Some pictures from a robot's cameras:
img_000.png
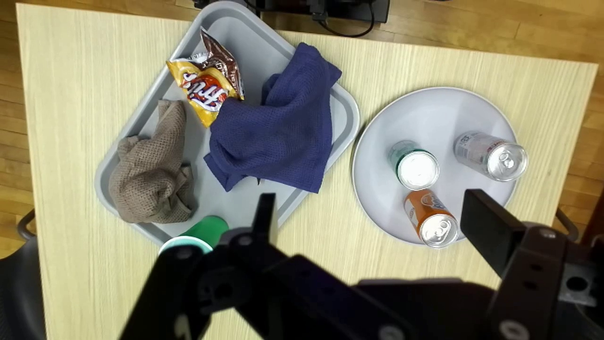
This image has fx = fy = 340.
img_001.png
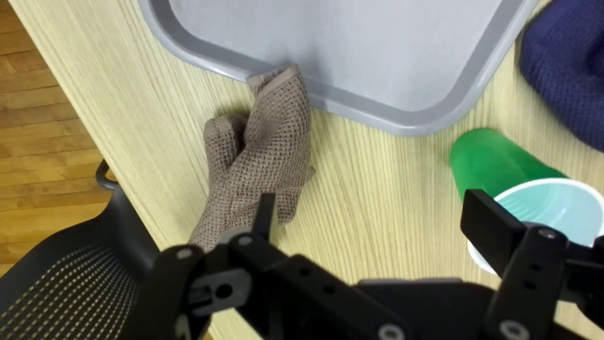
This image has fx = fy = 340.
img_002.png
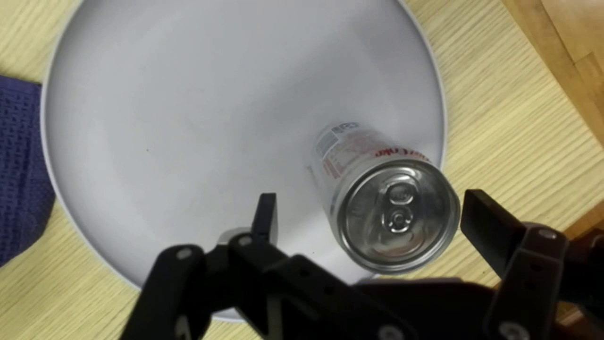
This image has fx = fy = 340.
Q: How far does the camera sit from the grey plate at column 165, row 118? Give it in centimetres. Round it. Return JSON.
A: {"answer_cm": 24}
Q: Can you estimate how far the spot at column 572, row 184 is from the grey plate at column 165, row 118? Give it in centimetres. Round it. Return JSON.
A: {"answer_cm": 30}
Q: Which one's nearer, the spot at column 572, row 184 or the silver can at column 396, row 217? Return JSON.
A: {"answer": "silver can at column 396, row 217"}
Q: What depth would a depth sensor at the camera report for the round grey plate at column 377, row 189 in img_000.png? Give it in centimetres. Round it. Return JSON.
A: {"answer_cm": 58}
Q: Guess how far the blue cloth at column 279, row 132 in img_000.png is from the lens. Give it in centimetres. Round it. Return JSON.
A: {"answer_cm": 51}
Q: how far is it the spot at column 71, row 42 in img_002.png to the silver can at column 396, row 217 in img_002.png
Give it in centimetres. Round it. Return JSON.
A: {"answer_cm": 22}
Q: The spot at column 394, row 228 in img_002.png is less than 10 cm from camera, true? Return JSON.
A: {"answer": false}
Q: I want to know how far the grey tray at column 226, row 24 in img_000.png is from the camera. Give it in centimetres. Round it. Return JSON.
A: {"answer_cm": 54}
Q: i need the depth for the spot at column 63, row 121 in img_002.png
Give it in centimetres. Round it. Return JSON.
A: {"answer_cm": 22}
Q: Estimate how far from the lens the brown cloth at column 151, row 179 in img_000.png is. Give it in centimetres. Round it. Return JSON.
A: {"answer_cm": 52}
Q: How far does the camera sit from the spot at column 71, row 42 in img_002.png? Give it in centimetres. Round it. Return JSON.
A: {"answer_cm": 21}
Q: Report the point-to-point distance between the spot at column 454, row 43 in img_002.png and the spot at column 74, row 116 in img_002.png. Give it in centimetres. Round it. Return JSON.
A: {"answer_cm": 26}
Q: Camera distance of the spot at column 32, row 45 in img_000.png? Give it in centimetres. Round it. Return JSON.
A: {"answer_cm": 56}
